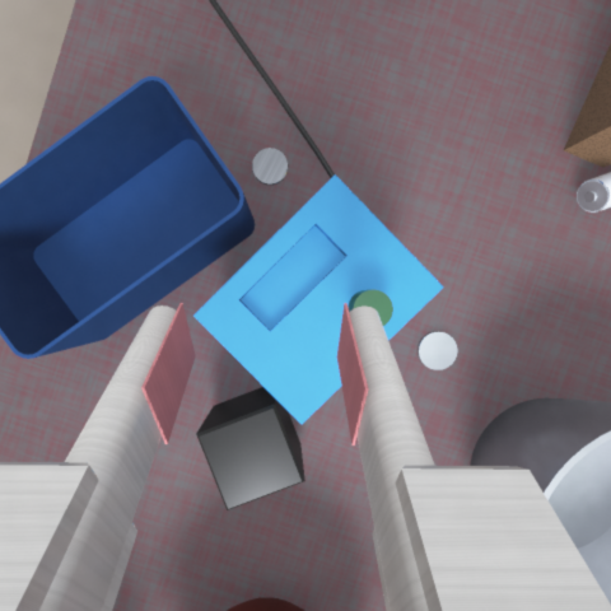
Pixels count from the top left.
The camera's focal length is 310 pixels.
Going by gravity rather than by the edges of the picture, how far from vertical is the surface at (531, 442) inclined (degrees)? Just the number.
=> 12
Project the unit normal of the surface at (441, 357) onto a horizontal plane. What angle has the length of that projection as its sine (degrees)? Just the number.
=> 0
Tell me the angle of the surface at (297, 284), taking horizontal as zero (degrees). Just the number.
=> 0
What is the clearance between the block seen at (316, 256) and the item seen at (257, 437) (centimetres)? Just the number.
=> 0.8
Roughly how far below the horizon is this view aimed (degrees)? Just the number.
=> 85
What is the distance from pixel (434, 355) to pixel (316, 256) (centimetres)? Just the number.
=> 10.9
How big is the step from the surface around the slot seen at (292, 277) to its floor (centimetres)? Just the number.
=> 0.4
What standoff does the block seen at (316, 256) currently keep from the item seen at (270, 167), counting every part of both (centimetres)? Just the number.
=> 2.9
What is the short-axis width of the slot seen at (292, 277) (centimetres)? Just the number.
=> 1.7
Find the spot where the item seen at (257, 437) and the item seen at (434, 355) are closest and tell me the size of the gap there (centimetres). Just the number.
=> 8.4
